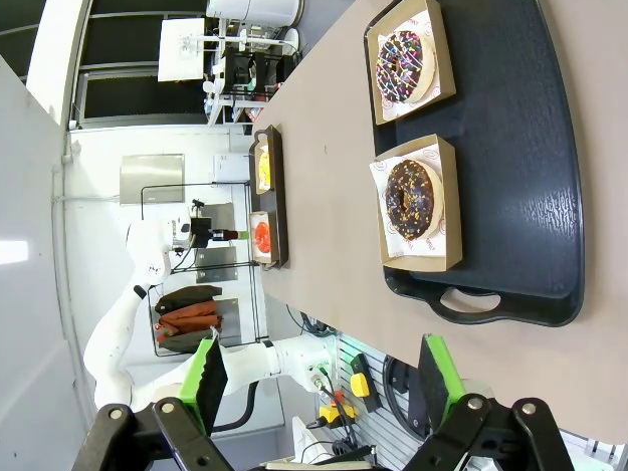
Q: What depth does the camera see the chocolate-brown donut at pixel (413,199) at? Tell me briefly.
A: 40.7 centimetres.
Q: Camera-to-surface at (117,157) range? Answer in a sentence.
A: The camera is 391.9 centimetres from the surface at (117,157).
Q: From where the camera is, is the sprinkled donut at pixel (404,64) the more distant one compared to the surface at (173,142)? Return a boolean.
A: false
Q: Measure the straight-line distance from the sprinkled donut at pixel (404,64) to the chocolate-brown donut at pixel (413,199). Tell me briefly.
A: Roughly 15.8 centimetres.
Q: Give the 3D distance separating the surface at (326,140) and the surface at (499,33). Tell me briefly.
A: Straight line: 43.0 centimetres.
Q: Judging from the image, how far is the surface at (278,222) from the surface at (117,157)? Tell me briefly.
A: roughly 388.3 centimetres
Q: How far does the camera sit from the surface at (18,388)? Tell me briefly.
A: Somewhere near 206.9 centimetres.
